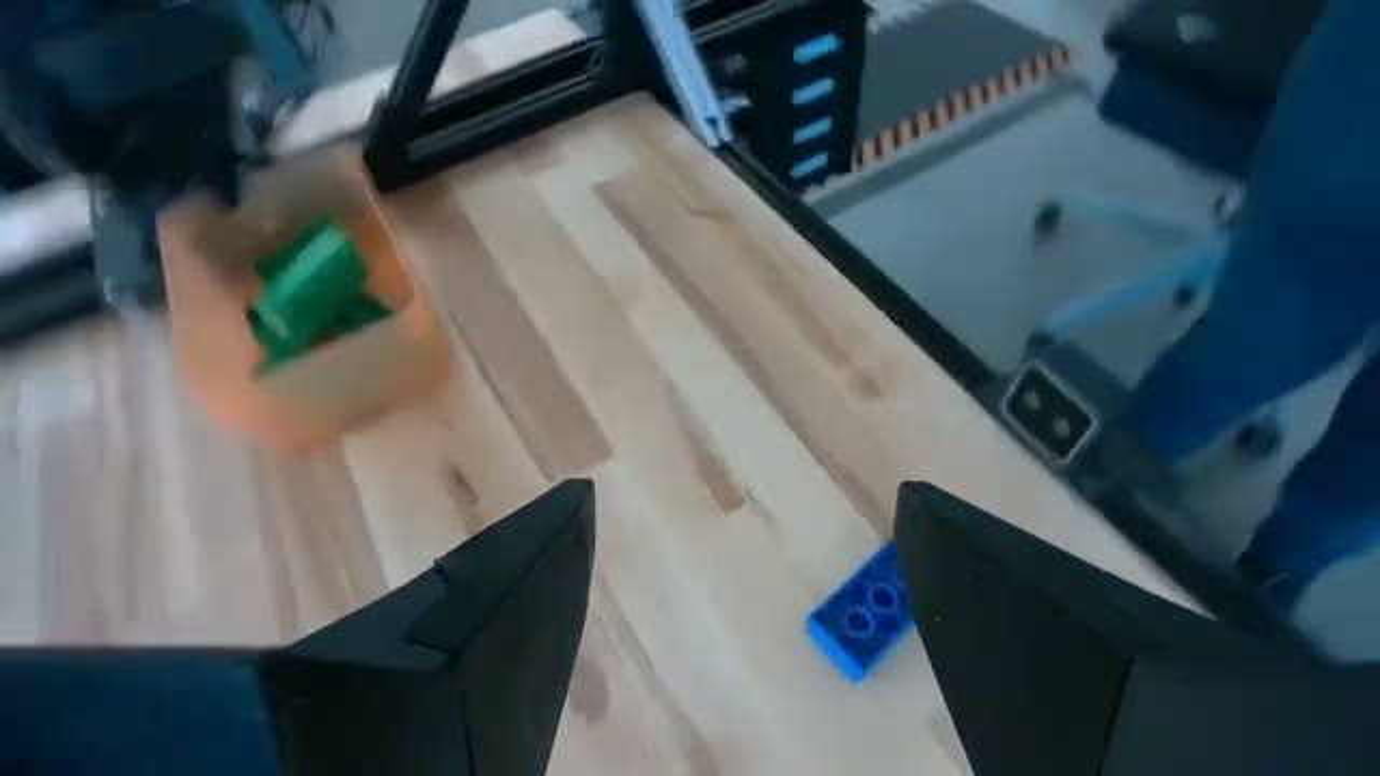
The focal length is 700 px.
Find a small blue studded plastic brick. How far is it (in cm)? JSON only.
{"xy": [859, 621], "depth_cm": 30.5}
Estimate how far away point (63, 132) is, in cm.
41.8
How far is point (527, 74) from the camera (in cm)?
59.0
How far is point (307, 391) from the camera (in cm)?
37.1
